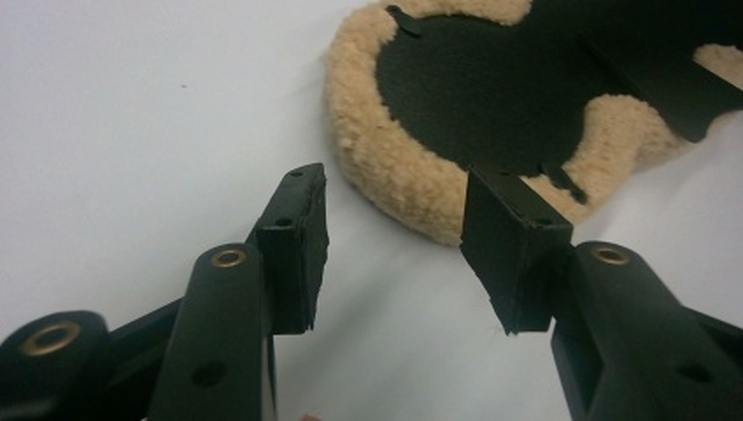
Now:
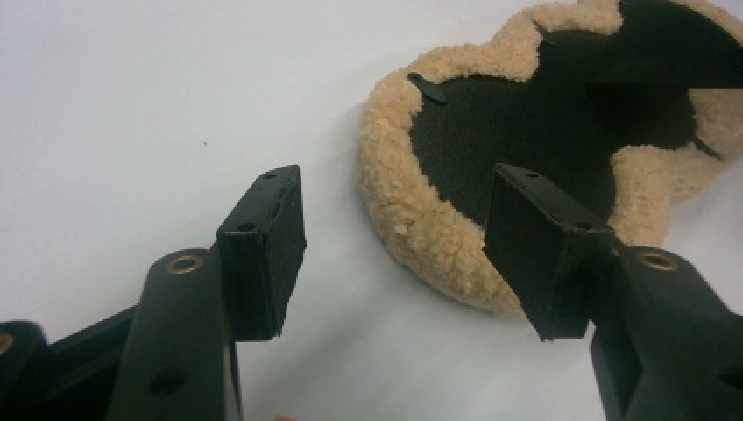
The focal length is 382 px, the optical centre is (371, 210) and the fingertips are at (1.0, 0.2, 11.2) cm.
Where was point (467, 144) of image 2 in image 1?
[438, 77]
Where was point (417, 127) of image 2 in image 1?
[386, 54]
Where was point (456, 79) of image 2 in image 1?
[437, 16]
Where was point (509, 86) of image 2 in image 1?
[492, 28]
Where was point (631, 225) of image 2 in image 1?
[586, 166]
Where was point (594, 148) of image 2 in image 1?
[569, 94]
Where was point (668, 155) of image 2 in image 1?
[647, 107]
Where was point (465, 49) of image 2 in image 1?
out of view
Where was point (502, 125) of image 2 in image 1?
[479, 62]
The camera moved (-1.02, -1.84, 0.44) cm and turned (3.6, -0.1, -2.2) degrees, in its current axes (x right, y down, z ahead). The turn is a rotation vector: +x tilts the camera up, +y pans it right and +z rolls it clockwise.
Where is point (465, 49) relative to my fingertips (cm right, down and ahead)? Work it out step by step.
In image 1: out of view, so can't triangulate
Depth by eye ≈ 18.4 cm
Right of the camera = (x - centre x) * depth / focal length = (465 - 371) * 18.4 / 382 = 4.5 cm
Down from the camera = (y - centre y) * depth / focal length = (49 - 210) * 18.4 / 382 = -7.8 cm
Offset = (right, down, depth) - fingertips = (4.5, -7.8, 18.4) - (1.0, 0.2, 11.2) = (3.5, -8.0, 7.2) cm
If I closed now, would that point be between the fingertips? no
